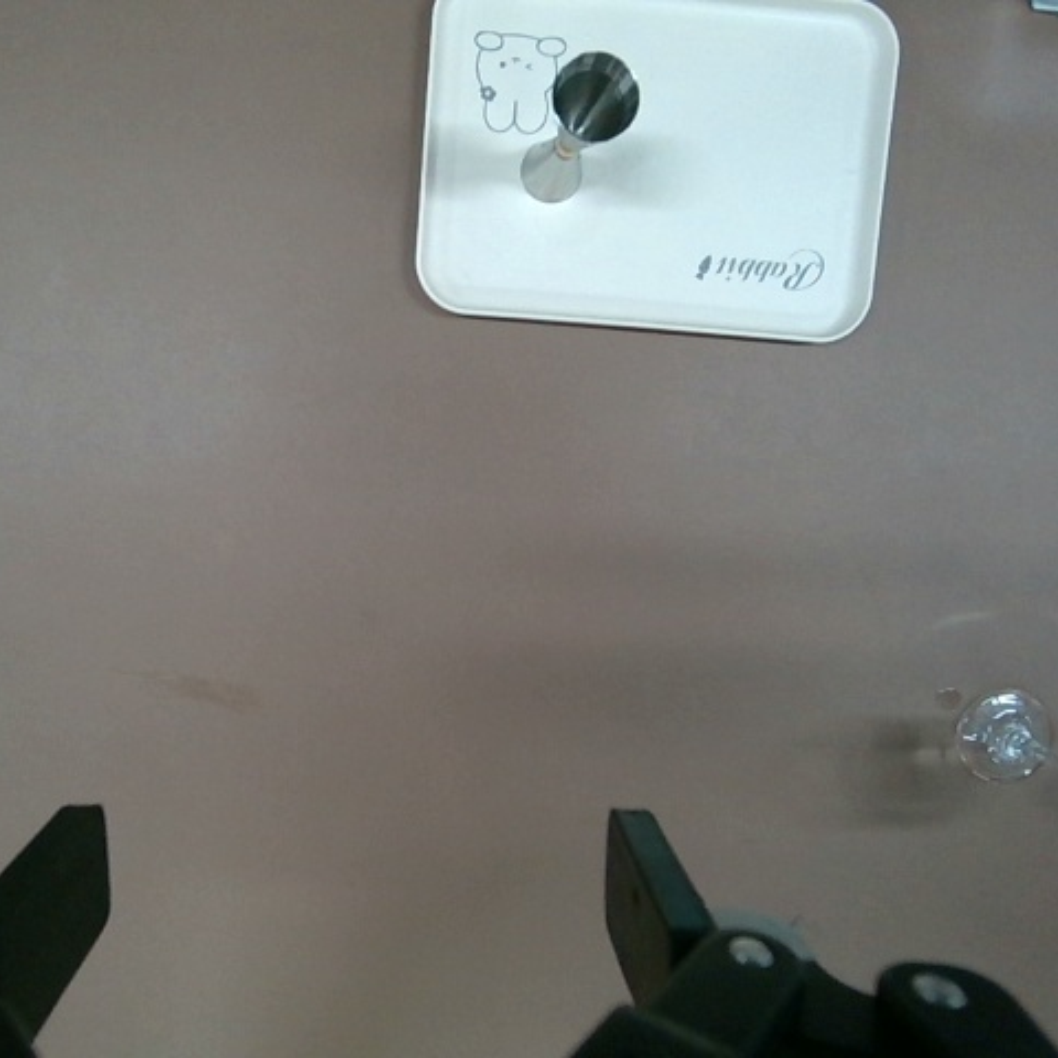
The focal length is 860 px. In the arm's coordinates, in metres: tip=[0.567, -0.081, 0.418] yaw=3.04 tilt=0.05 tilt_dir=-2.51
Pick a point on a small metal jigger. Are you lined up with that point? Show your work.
Small metal jigger: at (596, 89)
Spot straight below the gripper: (374, 595)
Error right in the picture: about 0.123 m
Error up in the picture: about 0.281 m
Picture right, in the arm's axes = (cos(yaw), sin(yaw)) = (cos(3.04), sin(3.04)) = (-0.995, 0.101)
Picture up, in the arm's axes = (-sin(yaw), cos(yaw)) = (-0.101, -0.995)
Move = error right * picture right + error up * picture up = 0.123 * (-0.995, 0.101) + 0.281 * (-0.101, -0.995) = (-0.151, -0.267) m
Goal = tip + move = (0.567, -0.081) + (-0.151, -0.267) = (0.416, -0.348) m
Distance to move = sqrt((-0.151)^2 + (-0.267)^2) = 0.307 m
Lined up (within 0.02 m)? 0.307 >= 0.02, so no
